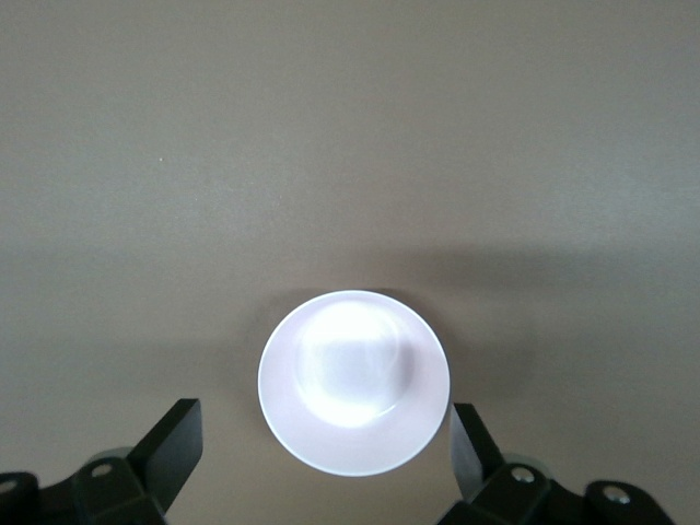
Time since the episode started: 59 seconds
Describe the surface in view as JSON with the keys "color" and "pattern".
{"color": "greyish beige", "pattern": "plain"}

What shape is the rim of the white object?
Round, like a circle

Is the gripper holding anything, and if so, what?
No, the gripper's jaws are open and not holding anything.

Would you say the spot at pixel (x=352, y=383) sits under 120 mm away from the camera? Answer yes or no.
no

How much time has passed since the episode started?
59 seconds have passed since the episode started.

